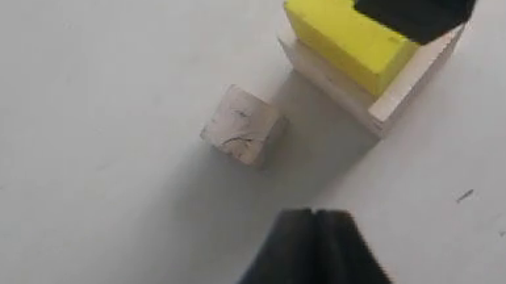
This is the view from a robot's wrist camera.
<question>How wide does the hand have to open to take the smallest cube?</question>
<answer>About 4.2 cm</answer>
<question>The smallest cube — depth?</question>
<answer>About 40.6 cm</answer>
